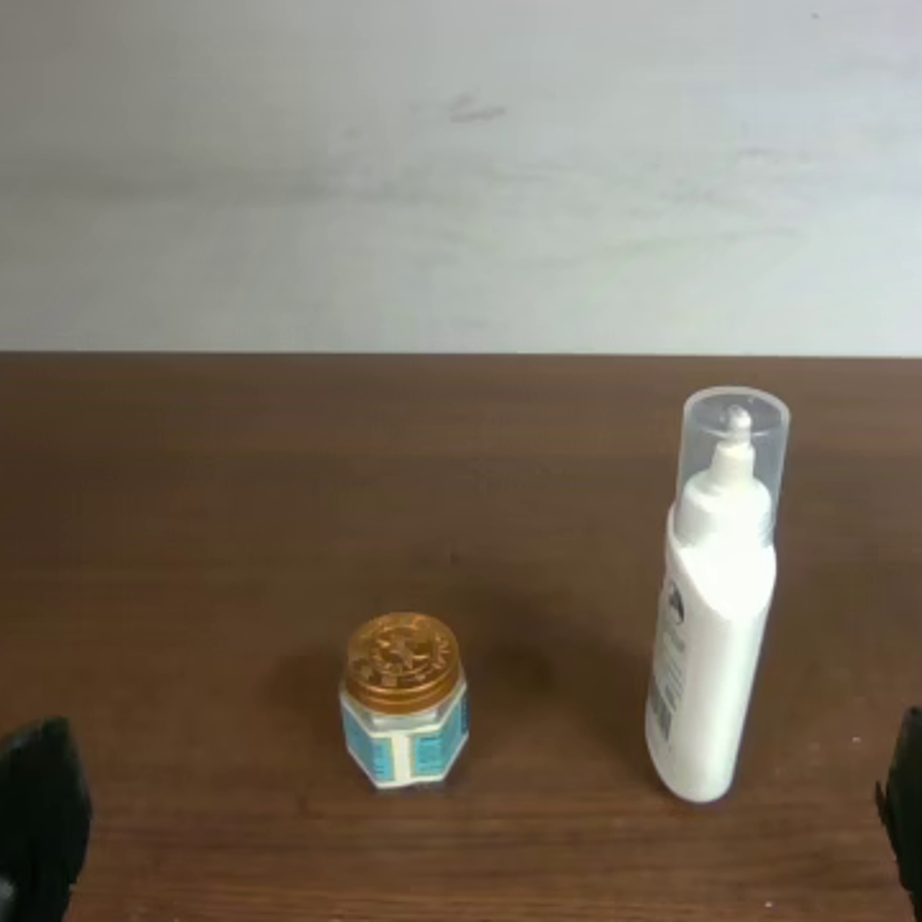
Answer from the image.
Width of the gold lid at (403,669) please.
38 mm
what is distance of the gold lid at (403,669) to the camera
273 mm
